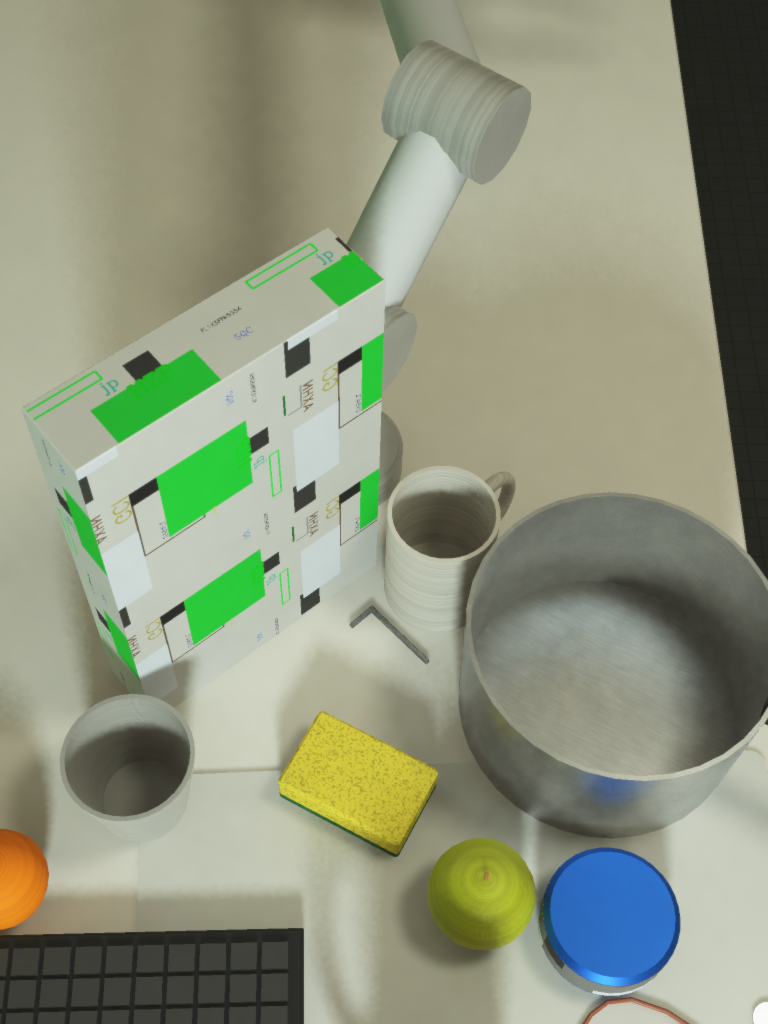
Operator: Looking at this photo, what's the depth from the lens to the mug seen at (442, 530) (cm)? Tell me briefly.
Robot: I'd say 100.1 centimeters.
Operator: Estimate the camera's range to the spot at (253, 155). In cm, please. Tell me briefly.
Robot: It's about 122.5 centimeters away.
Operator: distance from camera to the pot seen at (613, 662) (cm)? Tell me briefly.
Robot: The pot seen at (613, 662) sits about 96.6 centimeters away.
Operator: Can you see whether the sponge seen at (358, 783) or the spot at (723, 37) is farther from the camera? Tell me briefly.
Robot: The spot at (723, 37), I'd say.
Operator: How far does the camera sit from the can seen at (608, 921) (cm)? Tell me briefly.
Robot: Somewhere near 84.0 centimeters.
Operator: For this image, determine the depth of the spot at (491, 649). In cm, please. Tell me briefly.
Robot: It's 96.9 centimeters away.
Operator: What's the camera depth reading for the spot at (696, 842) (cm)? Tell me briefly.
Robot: The camera is 90.3 centimeters from the spot at (696, 842).
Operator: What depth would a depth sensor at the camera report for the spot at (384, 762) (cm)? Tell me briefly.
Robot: Roughly 89.8 centimeters.
